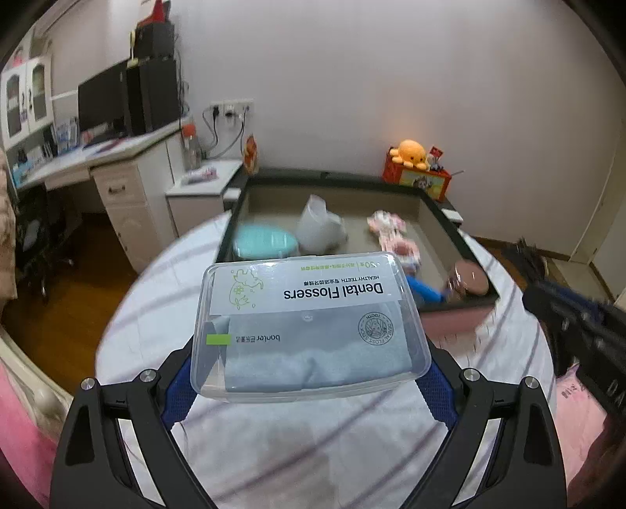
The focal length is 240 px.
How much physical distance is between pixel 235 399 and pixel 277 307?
3.8cm

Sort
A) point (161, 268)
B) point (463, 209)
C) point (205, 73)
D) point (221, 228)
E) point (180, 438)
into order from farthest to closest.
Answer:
point (463, 209)
point (205, 73)
point (221, 228)
point (161, 268)
point (180, 438)

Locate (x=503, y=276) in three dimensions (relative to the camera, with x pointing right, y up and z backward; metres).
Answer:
(0.309, -0.029, -0.286)

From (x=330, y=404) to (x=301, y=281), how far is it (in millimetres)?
134

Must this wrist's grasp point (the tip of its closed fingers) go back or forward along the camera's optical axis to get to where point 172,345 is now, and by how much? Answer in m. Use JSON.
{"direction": "forward", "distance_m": 0.061}

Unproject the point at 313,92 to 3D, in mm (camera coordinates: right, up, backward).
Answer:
(31, 830, -1008)

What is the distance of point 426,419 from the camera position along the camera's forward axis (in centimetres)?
15.4

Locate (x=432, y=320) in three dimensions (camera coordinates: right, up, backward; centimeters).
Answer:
(11.0, -5.5, -18.6)

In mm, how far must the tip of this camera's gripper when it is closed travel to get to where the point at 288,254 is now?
127

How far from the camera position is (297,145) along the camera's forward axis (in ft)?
3.940

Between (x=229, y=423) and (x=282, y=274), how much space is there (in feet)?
0.469

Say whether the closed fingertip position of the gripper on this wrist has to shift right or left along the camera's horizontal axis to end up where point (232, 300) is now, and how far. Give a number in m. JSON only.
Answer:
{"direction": "left", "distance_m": 0.028}

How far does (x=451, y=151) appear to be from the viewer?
1.144m

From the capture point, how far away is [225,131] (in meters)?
1.137

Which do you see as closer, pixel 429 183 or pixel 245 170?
pixel 429 183

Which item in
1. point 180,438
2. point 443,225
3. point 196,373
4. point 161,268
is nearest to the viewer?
point 196,373

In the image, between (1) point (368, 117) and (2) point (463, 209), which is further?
(2) point (463, 209)

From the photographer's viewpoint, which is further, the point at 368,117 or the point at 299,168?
the point at 299,168

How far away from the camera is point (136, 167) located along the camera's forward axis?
0.738 meters

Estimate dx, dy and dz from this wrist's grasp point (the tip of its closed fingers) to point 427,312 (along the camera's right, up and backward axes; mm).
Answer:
(100, -11, -48)

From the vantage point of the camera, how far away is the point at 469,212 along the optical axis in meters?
1.398

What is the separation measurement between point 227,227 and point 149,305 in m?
0.126

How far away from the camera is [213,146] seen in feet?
3.916

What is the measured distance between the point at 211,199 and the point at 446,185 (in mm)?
1168

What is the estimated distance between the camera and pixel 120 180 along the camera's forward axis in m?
0.757

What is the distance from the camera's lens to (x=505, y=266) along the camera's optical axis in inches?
55.35

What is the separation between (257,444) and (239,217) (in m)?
0.247
